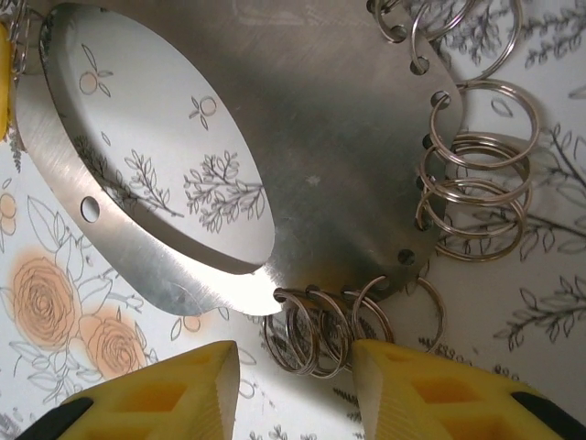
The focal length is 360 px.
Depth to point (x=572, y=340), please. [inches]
3.2 inches
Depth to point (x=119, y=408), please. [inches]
2.5 inches
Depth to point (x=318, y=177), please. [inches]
3.9 inches
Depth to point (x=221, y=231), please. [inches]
4.4 inches
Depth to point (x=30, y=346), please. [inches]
6.0 inches
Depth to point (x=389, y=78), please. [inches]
3.6 inches
